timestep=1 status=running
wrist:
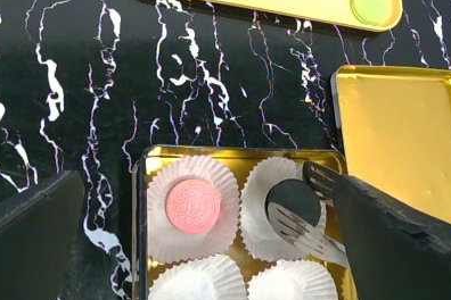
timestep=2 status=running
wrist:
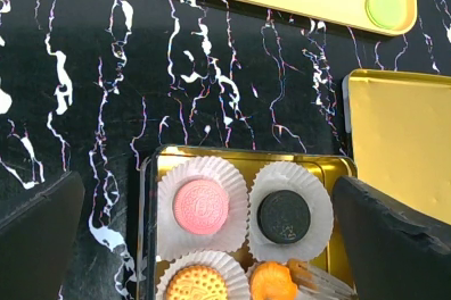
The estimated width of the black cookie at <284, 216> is 49 millimetres.
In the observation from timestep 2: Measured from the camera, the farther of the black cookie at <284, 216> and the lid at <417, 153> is the lid.
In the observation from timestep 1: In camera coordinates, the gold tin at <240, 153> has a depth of 361 millimetres.
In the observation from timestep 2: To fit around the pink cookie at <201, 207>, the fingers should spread 45 millimetres.
